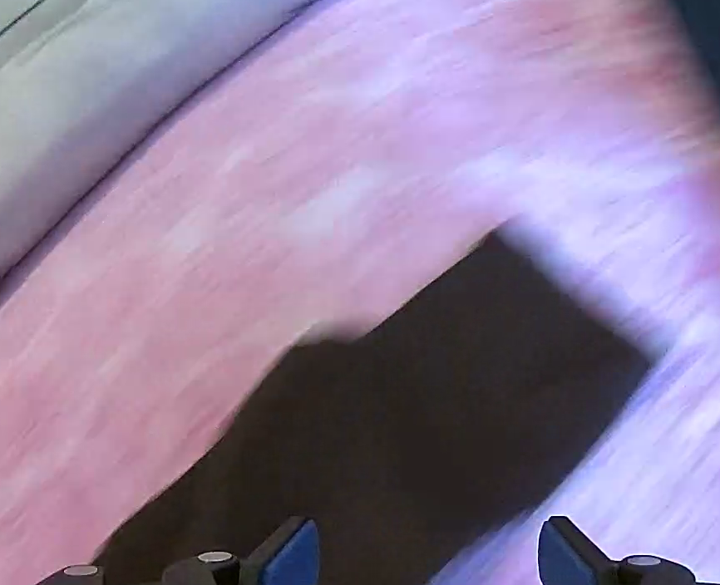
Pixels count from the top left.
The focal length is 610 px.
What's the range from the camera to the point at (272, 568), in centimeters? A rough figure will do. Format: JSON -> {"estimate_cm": 9}
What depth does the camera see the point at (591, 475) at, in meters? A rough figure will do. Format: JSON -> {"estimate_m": 0.19}
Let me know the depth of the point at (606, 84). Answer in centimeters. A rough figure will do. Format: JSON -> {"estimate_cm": 32}
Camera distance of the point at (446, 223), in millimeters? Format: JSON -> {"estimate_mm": 304}
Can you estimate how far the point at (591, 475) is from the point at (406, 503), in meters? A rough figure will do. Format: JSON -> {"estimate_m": 0.07}
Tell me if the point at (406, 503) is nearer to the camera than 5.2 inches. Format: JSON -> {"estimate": false}
